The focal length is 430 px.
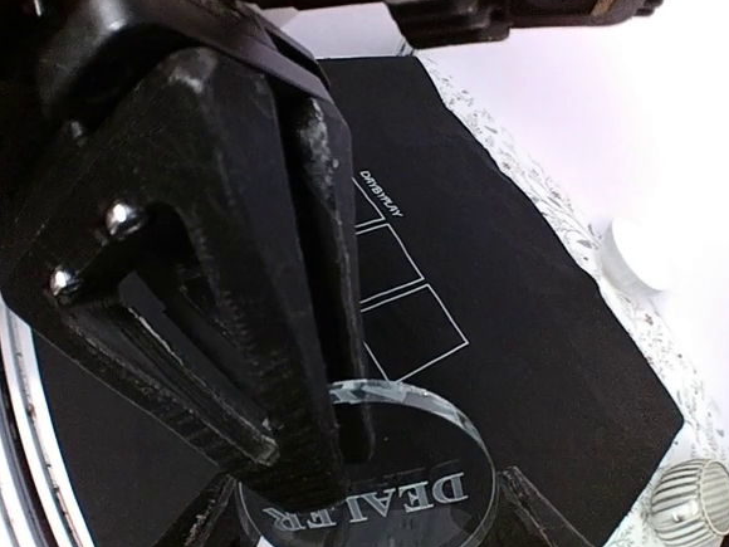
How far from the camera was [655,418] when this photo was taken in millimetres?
418

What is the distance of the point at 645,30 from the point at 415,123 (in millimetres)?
364

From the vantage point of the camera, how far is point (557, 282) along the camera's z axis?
486 millimetres

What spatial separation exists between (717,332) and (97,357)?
68.5cm

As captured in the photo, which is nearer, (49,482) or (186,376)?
(186,376)

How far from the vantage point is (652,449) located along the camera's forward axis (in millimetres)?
391

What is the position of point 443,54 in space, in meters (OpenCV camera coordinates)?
(0.148, -0.412, 0.728)

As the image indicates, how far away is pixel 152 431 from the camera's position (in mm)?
259

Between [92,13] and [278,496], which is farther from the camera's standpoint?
[278,496]

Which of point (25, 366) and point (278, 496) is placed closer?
point (278, 496)

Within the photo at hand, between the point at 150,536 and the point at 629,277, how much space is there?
559 millimetres

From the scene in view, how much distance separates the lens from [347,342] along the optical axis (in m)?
0.084

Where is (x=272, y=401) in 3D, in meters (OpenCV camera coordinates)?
(-0.015, 0.021, 0.067)

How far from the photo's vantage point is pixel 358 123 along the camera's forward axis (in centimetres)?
53.3

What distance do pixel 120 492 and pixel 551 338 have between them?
1.392 feet

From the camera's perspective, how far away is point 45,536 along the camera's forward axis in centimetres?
19.0

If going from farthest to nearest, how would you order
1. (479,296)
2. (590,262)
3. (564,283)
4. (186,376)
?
(590,262) → (564,283) → (479,296) → (186,376)

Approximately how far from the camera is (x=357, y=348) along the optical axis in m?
0.085

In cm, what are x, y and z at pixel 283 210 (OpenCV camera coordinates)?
(-1.2, -0.9, 6.0)

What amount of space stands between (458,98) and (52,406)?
705mm

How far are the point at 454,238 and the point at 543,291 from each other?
4.87 inches

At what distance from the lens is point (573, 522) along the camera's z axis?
12.40 inches

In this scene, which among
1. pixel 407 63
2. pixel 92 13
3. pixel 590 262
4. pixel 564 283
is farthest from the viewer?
pixel 407 63
